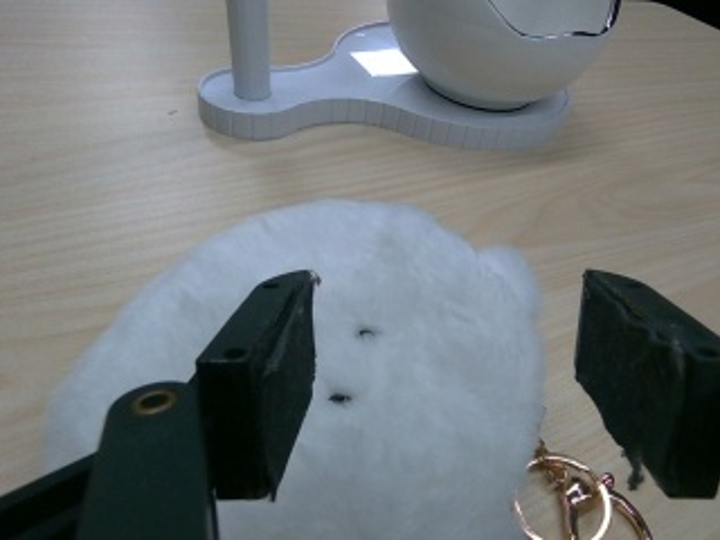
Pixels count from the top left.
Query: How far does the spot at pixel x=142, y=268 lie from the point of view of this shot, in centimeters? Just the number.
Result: 19.7
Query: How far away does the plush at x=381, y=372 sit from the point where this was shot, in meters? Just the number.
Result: 0.156
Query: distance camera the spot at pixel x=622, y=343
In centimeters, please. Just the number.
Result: 8.0
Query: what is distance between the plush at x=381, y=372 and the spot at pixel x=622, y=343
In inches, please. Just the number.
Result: 3.4
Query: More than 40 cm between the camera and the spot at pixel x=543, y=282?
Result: No
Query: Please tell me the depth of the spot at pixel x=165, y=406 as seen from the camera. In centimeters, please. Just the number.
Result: 6.8
